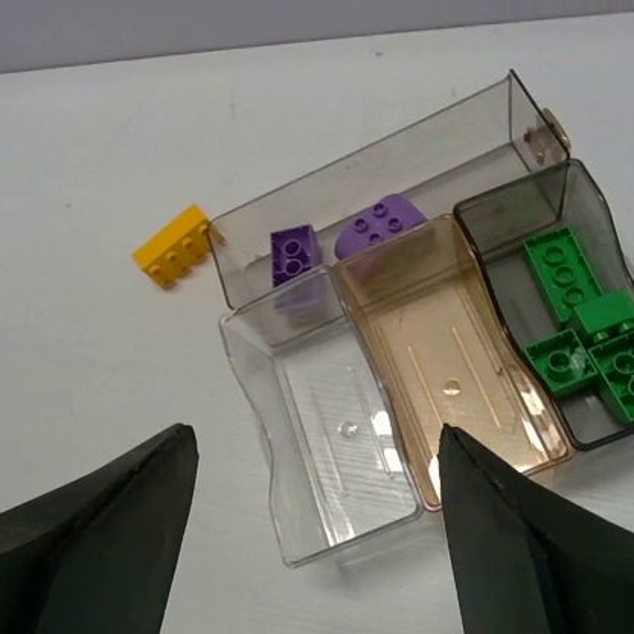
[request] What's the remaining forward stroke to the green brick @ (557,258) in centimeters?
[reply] 22.1 cm.
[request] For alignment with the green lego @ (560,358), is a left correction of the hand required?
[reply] No.
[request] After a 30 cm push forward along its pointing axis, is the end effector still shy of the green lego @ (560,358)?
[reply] No.
